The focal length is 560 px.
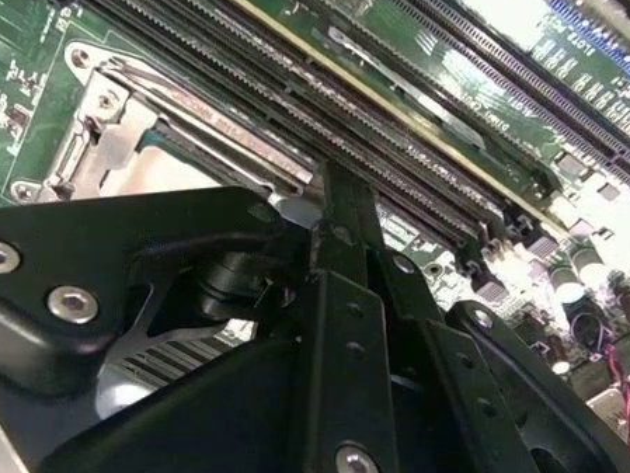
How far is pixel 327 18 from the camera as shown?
0.143 metres

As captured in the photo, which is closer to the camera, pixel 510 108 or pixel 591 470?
pixel 591 470

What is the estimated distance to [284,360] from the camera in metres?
0.086

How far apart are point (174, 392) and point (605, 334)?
0.150m

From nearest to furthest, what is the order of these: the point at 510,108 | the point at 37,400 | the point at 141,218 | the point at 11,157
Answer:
the point at 37,400, the point at 141,218, the point at 510,108, the point at 11,157

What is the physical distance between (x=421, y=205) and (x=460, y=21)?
57 millimetres

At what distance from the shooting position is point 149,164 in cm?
16.7

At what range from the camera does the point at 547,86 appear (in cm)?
13.8

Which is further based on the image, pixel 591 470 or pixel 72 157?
pixel 72 157

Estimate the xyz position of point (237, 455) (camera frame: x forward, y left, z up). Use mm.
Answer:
(68, 9, -27)

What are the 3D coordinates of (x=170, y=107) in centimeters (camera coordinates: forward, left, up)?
(16.0, 4.2, 3.8)

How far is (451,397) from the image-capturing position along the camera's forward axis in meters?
0.087

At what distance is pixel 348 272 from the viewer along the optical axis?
112mm

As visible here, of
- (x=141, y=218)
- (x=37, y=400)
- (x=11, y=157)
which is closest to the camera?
(x=37, y=400)

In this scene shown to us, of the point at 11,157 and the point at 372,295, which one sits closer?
the point at 372,295

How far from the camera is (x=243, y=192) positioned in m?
0.123

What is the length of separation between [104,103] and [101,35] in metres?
0.019

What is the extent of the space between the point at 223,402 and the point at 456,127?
11.1 centimetres

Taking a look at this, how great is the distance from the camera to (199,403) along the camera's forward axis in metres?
0.072

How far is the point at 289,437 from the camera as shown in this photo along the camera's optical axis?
0.072 meters

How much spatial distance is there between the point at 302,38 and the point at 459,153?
54 mm

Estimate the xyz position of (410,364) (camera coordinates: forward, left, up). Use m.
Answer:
(0.103, -0.017, -0.023)

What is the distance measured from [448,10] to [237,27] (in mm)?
54
